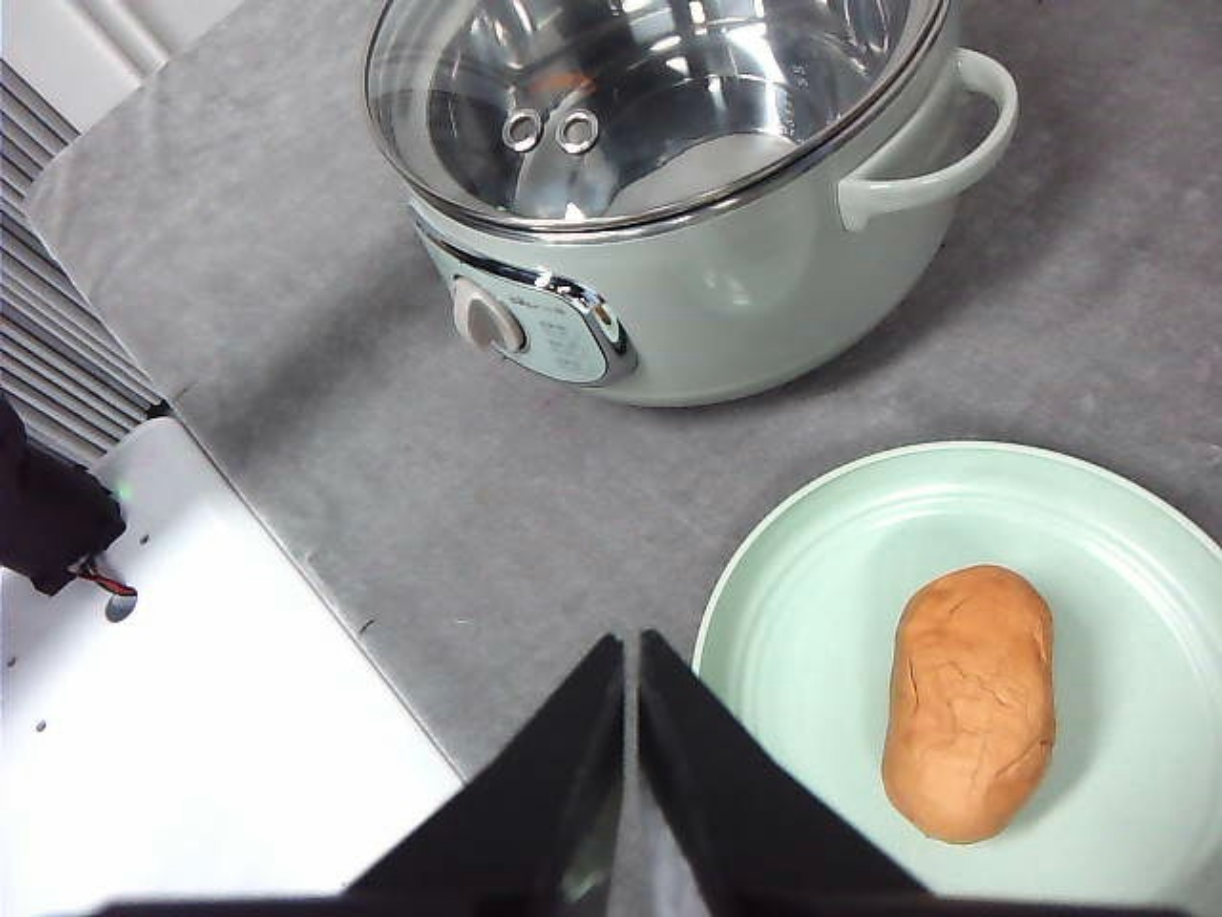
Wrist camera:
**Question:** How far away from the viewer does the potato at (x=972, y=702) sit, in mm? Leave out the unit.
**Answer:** 274

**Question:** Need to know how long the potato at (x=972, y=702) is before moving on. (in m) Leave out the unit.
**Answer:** 0.090

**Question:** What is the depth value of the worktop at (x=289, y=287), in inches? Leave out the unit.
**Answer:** 21.6

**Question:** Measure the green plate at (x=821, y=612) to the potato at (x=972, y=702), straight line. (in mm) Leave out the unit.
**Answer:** 82

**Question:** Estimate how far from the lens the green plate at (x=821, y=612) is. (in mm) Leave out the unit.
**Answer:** 349

